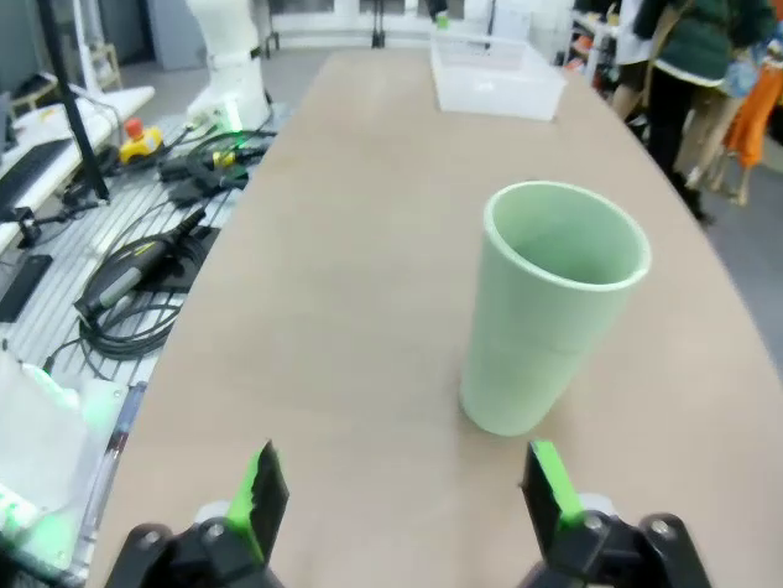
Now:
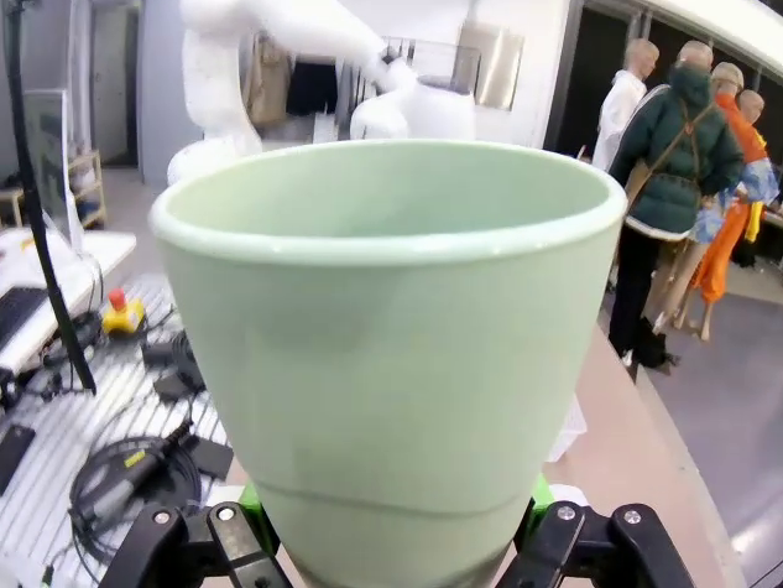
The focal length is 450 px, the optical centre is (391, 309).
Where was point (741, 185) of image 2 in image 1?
[774, 42]
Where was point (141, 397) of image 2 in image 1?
[157, 208]
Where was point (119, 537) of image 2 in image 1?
[126, 330]
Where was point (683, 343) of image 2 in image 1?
[719, 205]
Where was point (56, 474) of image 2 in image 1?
[69, 288]
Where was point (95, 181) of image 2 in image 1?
[113, 73]
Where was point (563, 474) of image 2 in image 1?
hidden
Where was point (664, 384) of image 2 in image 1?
hidden
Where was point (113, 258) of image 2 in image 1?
[131, 105]
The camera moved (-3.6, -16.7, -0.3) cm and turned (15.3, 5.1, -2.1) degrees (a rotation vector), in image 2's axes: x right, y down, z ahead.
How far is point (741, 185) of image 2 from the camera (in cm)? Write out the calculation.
Same point in image 1: (774, 42)
Lens distortion: too large to triangulate
Estimated depth ≈ 162.5 cm
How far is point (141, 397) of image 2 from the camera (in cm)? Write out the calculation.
Same point in image 1: (157, 208)
Lens distortion: too large to triangulate
Estimated depth ≈ 71.5 cm
